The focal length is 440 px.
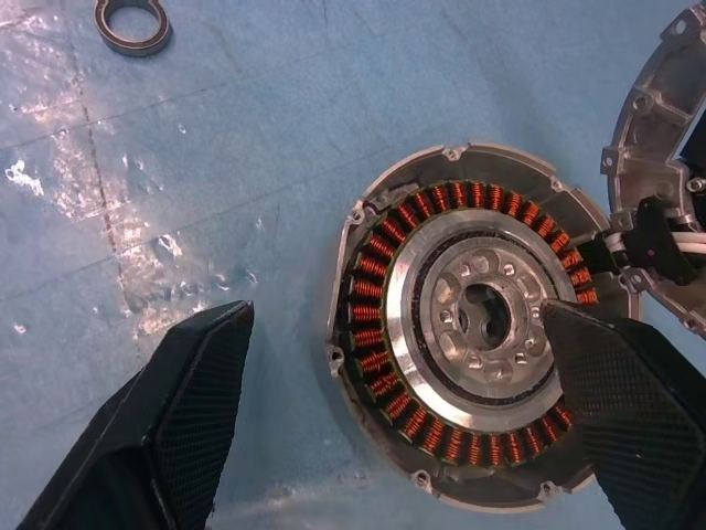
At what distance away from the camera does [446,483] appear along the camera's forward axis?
0.10 m

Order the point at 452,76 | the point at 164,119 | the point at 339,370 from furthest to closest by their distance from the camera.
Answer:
the point at 452,76
the point at 164,119
the point at 339,370

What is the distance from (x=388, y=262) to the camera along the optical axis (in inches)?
4.55

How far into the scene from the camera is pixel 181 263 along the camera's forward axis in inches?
4.94

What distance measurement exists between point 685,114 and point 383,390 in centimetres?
10.5

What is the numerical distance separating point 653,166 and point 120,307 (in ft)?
0.49

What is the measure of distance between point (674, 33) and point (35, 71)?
0.573ft

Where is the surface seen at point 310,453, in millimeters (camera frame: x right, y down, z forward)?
(-11, 53, 124)

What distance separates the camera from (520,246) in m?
0.12

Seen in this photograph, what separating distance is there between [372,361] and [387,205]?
0.140 feet

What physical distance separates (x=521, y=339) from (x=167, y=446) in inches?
3.57

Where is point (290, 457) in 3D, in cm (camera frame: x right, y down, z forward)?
(-1.6, 5.4, 12.2)

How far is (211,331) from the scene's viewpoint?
0.254 feet

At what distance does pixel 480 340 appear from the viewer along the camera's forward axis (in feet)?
0.39

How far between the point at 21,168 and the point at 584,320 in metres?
0.14

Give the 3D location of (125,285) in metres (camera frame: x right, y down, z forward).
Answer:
(-0.062, 0.005, 0.119)

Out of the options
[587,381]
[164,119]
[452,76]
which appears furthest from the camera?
[452,76]

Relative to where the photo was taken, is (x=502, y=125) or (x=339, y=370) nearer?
(x=339, y=370)

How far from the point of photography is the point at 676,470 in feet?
0.20

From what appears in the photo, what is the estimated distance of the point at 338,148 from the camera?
0.495 ft

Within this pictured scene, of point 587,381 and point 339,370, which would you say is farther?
point 339,370

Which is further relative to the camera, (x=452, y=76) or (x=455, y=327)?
(x=452, y=76)

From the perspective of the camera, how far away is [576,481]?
109 mm
